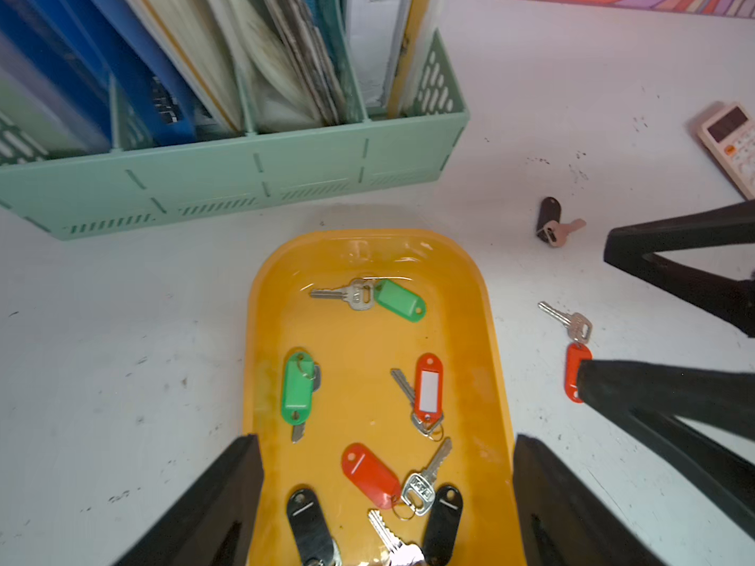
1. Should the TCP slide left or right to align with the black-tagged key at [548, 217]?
right
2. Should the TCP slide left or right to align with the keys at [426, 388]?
right
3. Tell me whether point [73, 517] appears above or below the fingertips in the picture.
below
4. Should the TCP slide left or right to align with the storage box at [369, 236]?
left
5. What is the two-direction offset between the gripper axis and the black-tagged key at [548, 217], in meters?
0.168 meters right; 0.043 meters down
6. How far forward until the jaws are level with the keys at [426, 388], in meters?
about 0.150 meters
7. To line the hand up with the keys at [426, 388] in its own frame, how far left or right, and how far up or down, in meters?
0.034 meters right; 0.130 meters down
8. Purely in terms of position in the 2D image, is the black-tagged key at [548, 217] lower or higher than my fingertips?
higher
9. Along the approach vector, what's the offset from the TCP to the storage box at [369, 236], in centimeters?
about 17.5 centimeters
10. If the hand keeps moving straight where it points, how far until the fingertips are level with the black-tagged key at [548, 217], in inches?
about 11.0 inches
